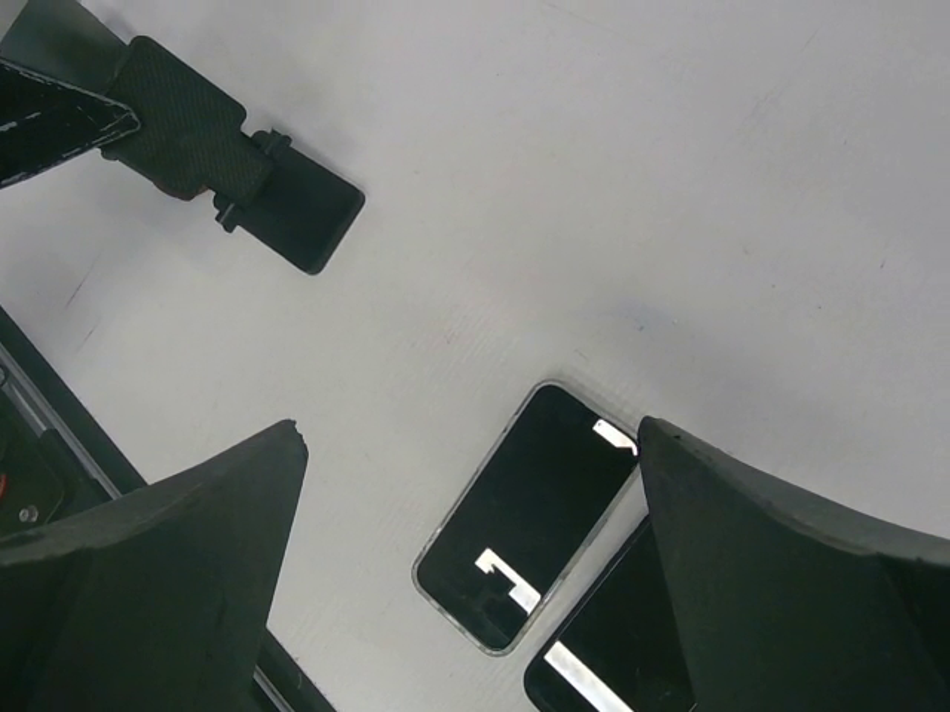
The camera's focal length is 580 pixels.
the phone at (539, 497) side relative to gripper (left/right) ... right
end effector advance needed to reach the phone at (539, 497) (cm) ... 6.8
